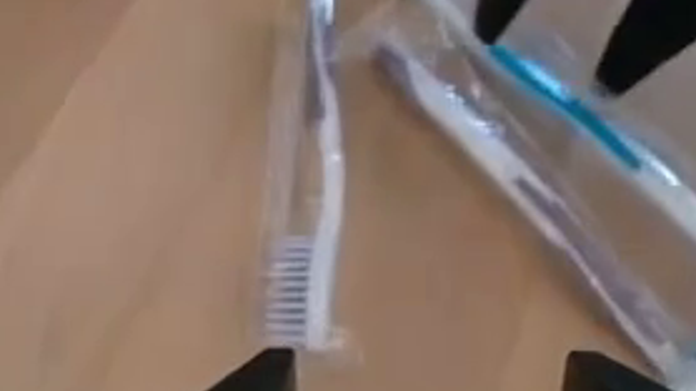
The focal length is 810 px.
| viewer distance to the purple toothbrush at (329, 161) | 23.0 centimeters |
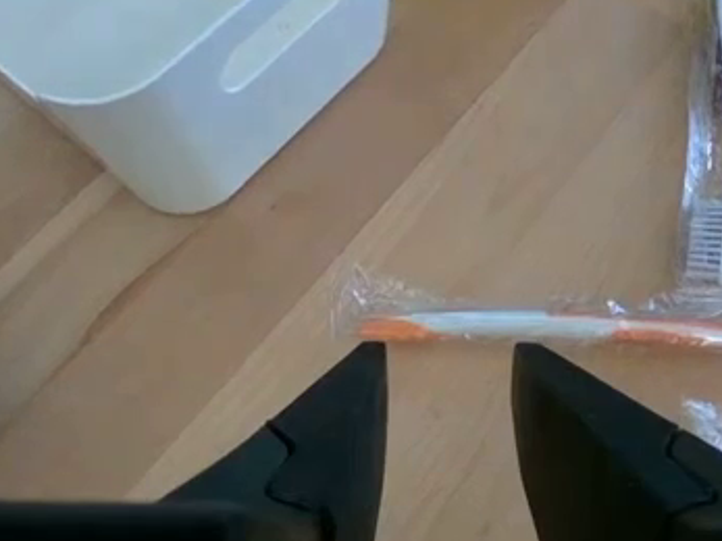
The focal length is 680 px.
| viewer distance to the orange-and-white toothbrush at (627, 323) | 21.3 centimeters |
